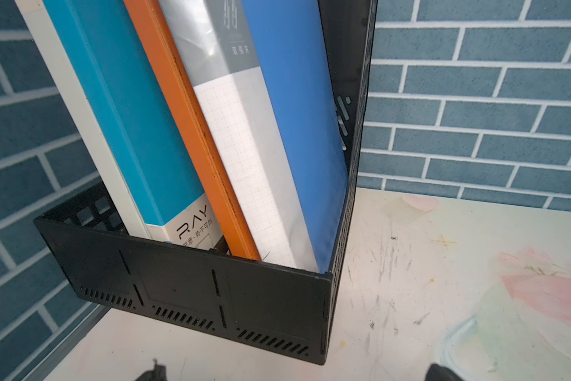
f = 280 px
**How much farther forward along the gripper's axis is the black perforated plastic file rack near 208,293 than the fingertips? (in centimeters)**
10.7

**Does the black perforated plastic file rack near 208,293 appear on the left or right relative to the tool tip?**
left

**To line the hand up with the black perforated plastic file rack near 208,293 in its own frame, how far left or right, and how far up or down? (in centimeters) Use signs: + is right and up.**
[-7.0, -6.4]

